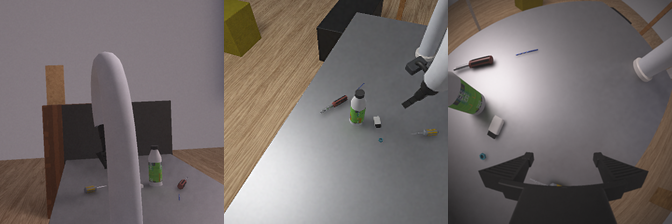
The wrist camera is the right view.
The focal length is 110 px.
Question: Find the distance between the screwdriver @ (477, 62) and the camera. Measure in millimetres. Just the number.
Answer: 189

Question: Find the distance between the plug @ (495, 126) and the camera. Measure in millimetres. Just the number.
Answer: 184

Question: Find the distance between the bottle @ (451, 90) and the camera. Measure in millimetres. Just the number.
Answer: 93

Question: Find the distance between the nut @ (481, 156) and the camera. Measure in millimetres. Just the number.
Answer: 176

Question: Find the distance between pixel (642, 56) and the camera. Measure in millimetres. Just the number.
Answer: 321

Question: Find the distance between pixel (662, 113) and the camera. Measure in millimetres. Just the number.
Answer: 291

